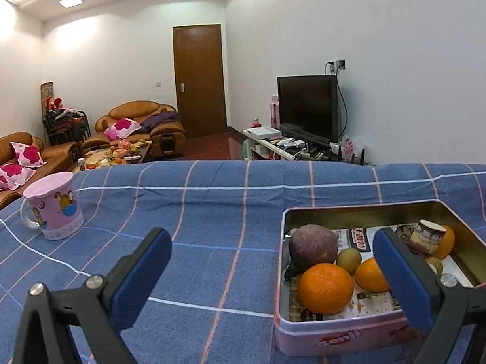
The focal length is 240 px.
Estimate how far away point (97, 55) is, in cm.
310.1
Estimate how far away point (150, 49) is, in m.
3.53
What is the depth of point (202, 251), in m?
0.26
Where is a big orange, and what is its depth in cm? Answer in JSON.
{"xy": [326, 288], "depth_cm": 16.5}
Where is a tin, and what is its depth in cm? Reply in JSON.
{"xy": [392, 337], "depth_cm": 12.6}
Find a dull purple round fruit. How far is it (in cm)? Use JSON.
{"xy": [313, 243], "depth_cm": 20.5}
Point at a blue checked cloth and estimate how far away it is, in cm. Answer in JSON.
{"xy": [207, 206], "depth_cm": 31.8}
